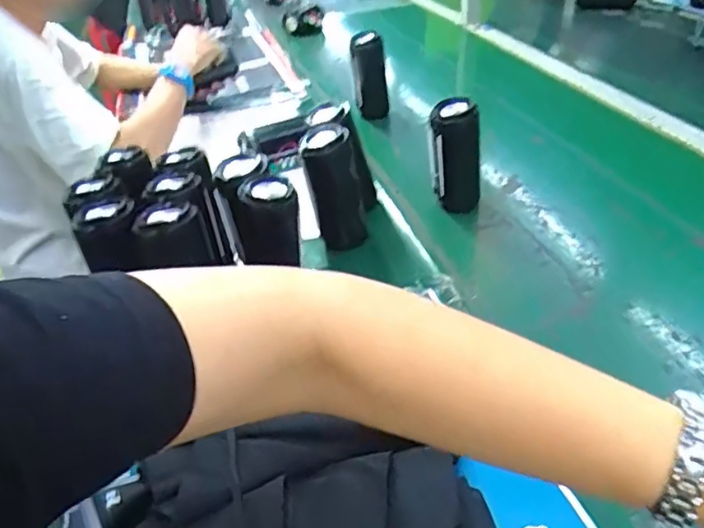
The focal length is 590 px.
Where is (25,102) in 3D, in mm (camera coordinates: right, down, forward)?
(-432, -213, 780)

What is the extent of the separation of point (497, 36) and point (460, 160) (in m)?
0.69

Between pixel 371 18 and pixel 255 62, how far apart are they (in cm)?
31.8

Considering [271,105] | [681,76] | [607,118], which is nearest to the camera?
[607,118]

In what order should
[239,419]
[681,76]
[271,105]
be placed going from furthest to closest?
1. [681,76]
2. [271,105]
3. [239,419]

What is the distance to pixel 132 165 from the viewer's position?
628 mm

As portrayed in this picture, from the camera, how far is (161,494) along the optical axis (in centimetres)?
38.7

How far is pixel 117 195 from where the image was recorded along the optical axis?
1.937 ft

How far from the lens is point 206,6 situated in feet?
4.52

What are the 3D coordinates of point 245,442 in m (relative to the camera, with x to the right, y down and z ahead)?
(-0.072, 0.120, 0.397)

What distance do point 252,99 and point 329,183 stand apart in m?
0.48

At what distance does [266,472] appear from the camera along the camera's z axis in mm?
391

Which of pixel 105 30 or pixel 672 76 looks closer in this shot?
pixel 672 76

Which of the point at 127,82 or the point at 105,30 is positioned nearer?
the point at 127,82

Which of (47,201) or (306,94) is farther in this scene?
(306,94)

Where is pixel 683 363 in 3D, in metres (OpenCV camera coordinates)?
(0.312, 0.093, 0.557)

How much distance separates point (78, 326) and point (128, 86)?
1.04 meters

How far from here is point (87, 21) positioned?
1915 millimetres

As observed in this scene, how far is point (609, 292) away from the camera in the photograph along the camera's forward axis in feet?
2.09

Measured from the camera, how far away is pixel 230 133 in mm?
1065

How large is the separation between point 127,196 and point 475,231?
17.53 inches

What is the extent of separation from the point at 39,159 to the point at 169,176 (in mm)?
380

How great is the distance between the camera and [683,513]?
230mm
